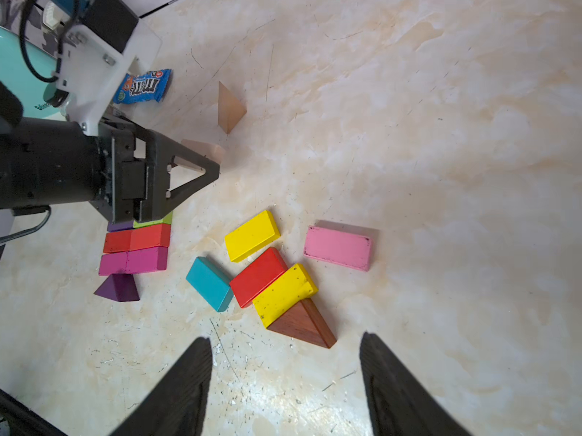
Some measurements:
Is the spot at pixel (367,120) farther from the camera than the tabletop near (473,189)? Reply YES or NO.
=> YES
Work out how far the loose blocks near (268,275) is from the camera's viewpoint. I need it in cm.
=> 25cm.
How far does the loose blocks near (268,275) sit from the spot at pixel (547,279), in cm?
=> Just about 22cm.
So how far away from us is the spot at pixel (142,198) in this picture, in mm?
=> Around 193mm.
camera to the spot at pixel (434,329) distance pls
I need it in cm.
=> 21cm, roughly.
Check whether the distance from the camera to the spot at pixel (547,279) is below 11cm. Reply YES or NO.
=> NO
